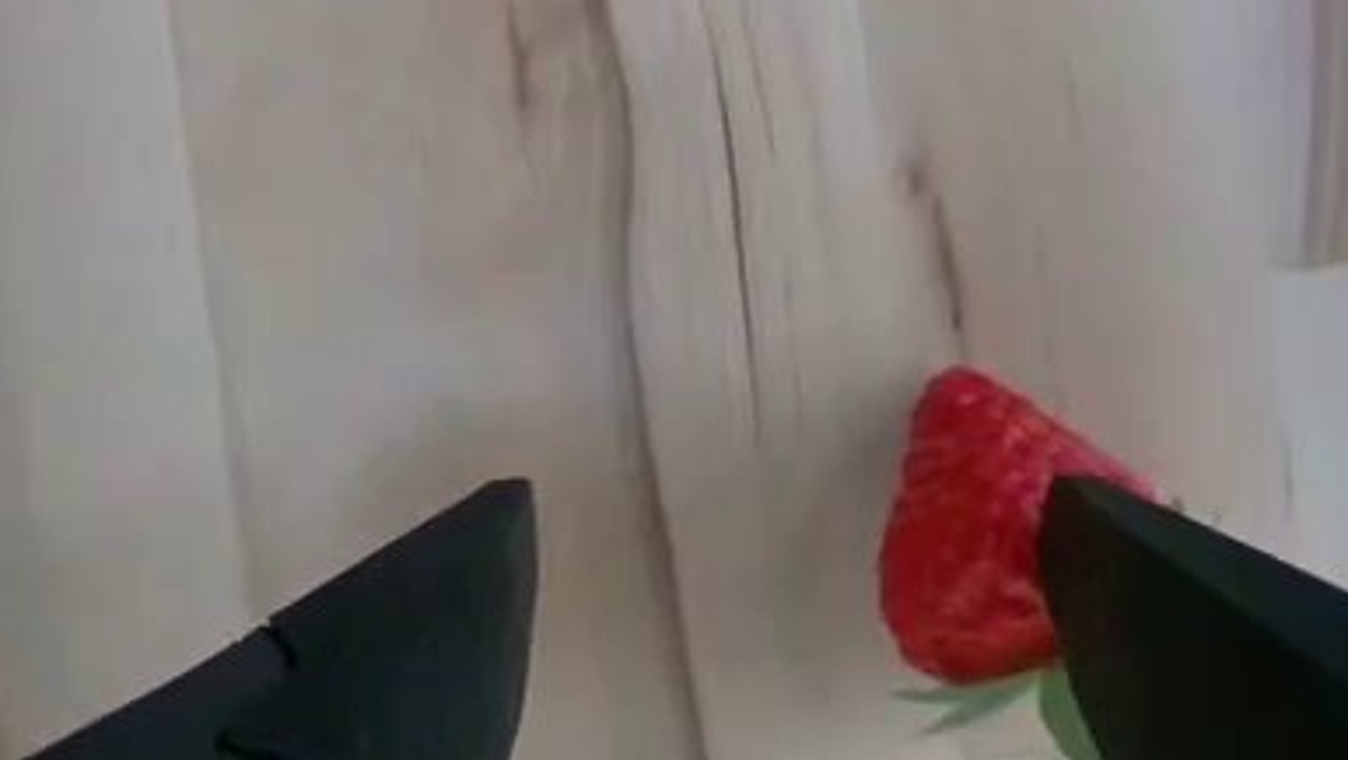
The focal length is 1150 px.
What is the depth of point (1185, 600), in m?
0.082
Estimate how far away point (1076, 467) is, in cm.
11.9
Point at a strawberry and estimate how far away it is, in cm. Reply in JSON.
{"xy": [992, 450], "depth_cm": 11.8}
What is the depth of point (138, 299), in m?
0.142
